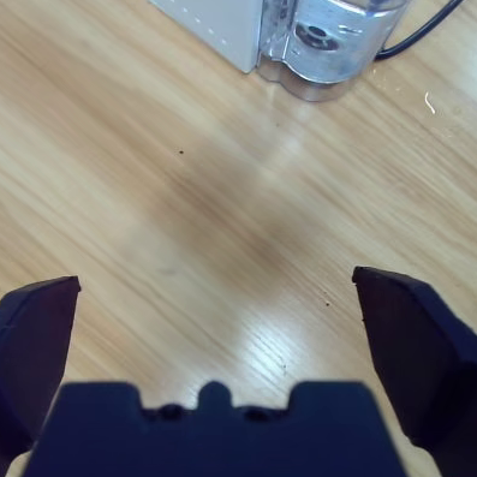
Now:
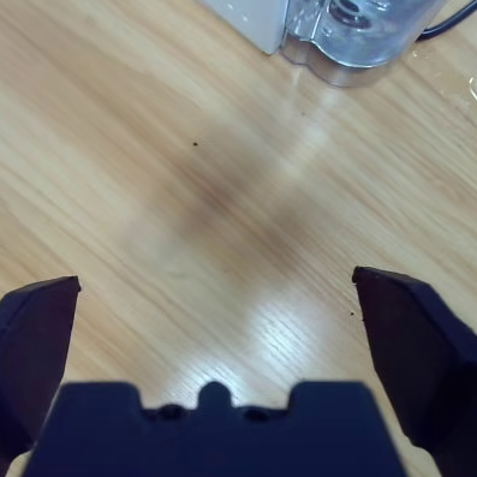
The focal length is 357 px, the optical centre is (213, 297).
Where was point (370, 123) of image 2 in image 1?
[338, 132]
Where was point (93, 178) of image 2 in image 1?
[87, 183]
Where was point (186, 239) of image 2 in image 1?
[174, 238]
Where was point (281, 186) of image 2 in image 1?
[260, 189]
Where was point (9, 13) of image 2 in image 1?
[10, 36]
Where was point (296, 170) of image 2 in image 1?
[274, 175]
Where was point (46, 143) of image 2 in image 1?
[43, 152]
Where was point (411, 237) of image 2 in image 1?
[378, 233]
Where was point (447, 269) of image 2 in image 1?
[412, 262]
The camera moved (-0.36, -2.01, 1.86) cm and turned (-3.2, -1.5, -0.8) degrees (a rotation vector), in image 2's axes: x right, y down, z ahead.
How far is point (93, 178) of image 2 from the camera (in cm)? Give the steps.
In image 1: (87, 183)
Lens distortion: small
With the camera's turn undone = (87, 183) rotated by (3.2, 1.5, 0.8) degrees = (97, 160)
Disparity in y = 160 - 178 = -18 px
Pixels from centre = 160 - 297 = -137 px
Depth = (focal length · move down - pixels from centre · move ahead) / disparity = (357 · (-2.01) - (-137) · 1.86) / (-18) = (-717.57 - (-254.82)) / (-18) = -462.75 / (-18) = 25.7 cm
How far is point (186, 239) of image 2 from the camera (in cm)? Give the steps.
In image 1: (174, 238)
Lens distortion: small
With the camera's turn undone = (174, 238) rotated by (3.2, 1.5, 0.8) degrees = (184, 217)
Disparity in y = 217 - 239 = -22 px
Pixels from centre = 217 - 297 = -80 px
Depth = (focal length · move down - pixels from centre · move ahead) / disparity = (357 · (-2.01) - (-80) · 1.86) / (-22) = (-717.57 - (-148.8)) / (-22) = -568.77 / (-22) = 25.9 cm
